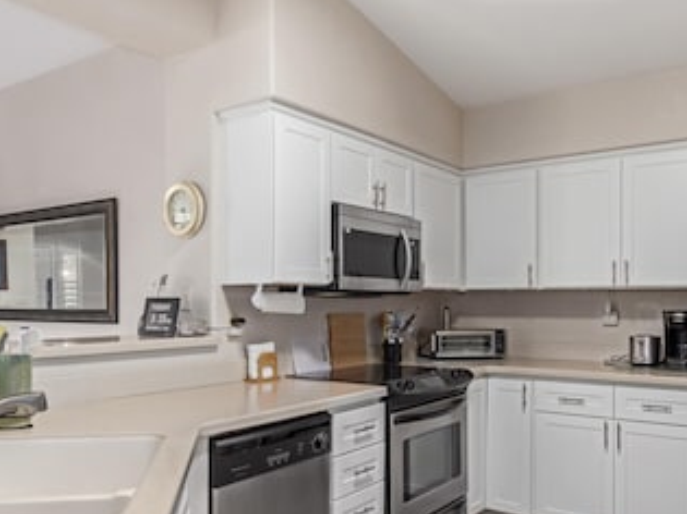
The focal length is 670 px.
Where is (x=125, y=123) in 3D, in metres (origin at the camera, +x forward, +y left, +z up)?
(3.87, 1.23, 0.75)

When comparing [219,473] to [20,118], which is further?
[20,118]

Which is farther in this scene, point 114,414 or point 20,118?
point 20,118

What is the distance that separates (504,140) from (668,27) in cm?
115

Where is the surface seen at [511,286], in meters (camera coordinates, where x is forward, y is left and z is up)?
(4.19, -1.05, -0.19)

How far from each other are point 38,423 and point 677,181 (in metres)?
3.35

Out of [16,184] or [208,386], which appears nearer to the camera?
[208,386]

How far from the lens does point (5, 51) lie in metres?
4.12

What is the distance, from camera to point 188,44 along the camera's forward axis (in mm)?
3223

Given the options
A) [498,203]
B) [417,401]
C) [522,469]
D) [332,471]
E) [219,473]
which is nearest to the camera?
[219,473]

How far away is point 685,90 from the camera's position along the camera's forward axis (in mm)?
3734

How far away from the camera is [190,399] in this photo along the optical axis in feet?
8.49

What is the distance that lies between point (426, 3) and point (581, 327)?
7.16ft

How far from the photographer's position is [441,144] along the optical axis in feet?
13.9

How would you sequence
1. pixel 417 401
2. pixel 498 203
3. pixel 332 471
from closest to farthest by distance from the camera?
pixel 332 471 < pixel 417 401 < pixel 498 203

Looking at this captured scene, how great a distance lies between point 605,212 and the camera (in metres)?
3.91

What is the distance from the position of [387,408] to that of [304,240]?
0.85m

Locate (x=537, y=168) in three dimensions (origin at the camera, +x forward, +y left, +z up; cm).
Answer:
(417, -119, 53)

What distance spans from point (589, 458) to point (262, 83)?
8.10 feet

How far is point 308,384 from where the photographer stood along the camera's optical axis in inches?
121

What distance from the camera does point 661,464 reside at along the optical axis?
3.23m

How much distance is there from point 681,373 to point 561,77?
1.81 m

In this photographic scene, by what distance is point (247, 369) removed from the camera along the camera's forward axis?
3.17 m
